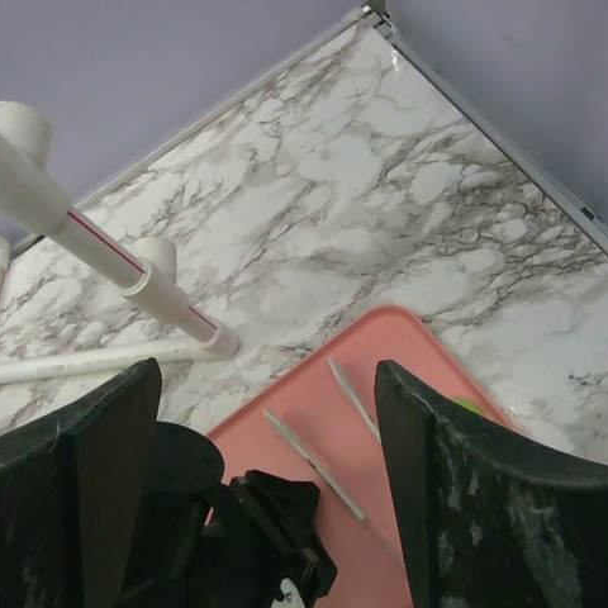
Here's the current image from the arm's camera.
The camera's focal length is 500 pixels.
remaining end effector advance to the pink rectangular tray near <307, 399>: 6.1 in
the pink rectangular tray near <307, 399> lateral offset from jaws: right: 1.1 in
